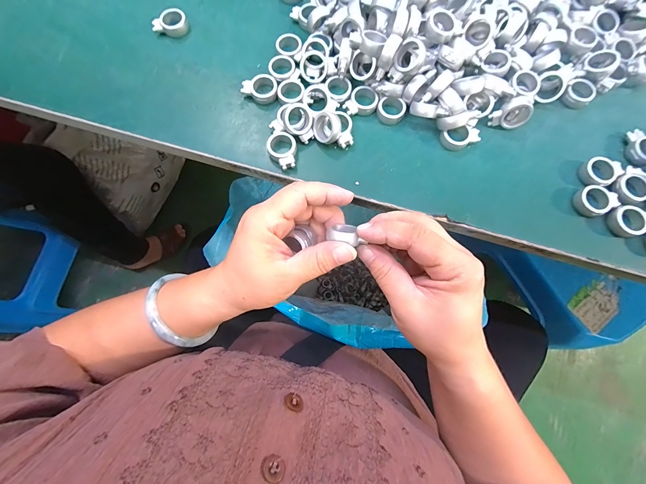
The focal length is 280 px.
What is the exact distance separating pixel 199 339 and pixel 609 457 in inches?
48.32

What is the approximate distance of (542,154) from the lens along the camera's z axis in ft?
0.849

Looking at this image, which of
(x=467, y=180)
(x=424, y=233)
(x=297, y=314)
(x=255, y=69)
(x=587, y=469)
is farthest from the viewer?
(x=587, y=469)

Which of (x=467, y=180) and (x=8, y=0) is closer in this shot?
(x=467, y=180)

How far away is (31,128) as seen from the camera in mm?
721

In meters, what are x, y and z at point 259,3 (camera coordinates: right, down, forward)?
(-0.068, -0.256, 0.303)

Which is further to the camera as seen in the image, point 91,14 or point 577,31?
point 91,14

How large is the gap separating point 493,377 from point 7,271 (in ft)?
4.818

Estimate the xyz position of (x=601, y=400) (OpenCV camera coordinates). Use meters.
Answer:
(0.851, 0.483, 0.861)

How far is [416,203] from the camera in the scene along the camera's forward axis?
0.249 metres

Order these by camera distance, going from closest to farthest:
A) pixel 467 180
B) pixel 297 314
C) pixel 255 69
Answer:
pixel 467 180 → pixel 255 69 → pixel 297 314

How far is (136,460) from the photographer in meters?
0.142

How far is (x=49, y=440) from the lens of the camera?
5.90 inches

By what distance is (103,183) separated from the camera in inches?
28.84

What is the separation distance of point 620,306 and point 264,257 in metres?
0.607

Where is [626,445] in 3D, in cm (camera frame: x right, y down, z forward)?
(89.3, 60.0, 83.1)

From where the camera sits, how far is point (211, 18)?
29.5 centimetres

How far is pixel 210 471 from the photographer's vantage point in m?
0.148

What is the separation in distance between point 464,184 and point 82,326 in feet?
1.152

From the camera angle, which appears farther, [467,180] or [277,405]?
[467,180]

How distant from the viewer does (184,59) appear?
28.3 cm

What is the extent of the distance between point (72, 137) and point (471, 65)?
33.04 inches

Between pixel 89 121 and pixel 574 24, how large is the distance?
465mm
